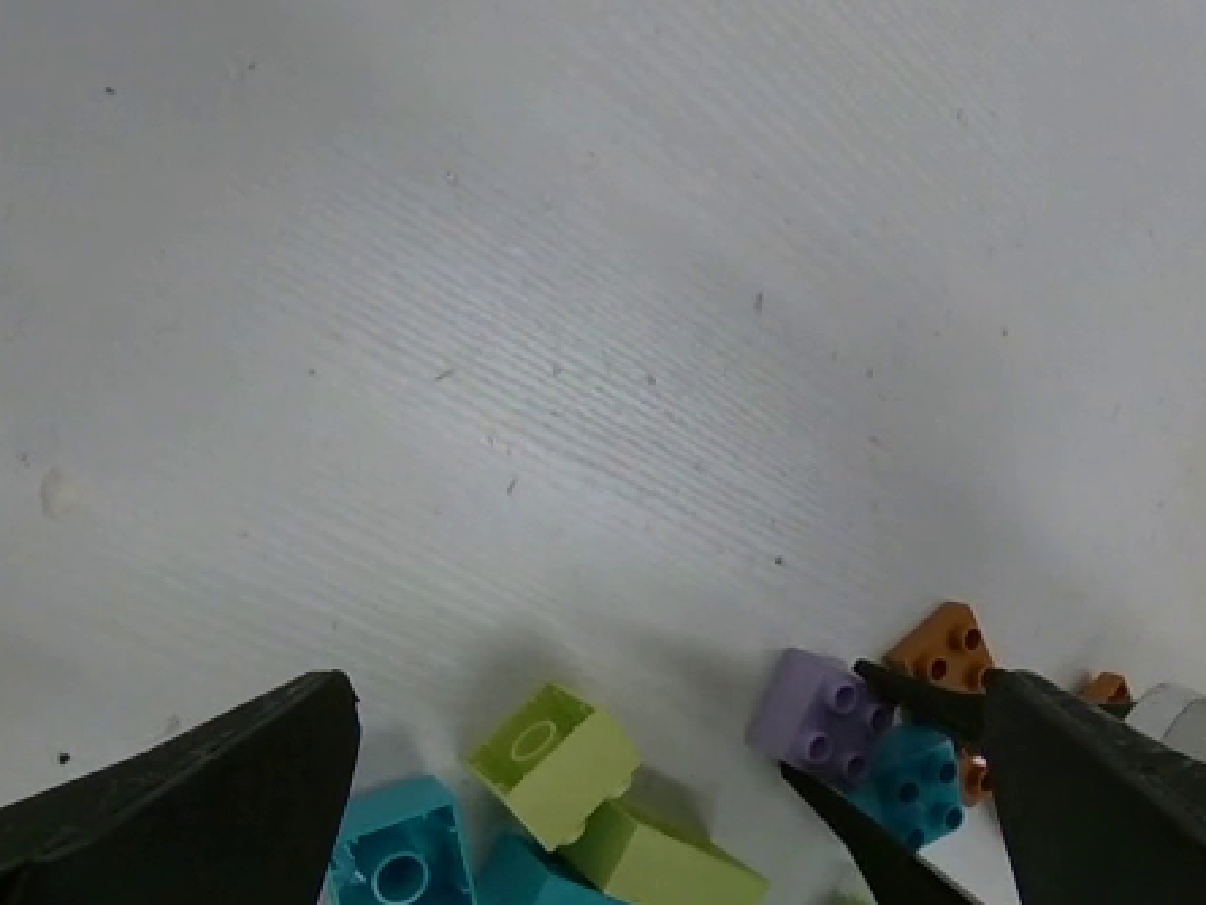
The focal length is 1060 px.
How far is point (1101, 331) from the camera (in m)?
0.366
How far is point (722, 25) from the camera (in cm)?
27.6
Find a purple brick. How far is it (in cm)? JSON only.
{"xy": [819, 724], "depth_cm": 30.3}
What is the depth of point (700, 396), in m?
0.288
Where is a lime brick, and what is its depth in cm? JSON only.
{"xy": [662, 868], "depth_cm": 26.7}
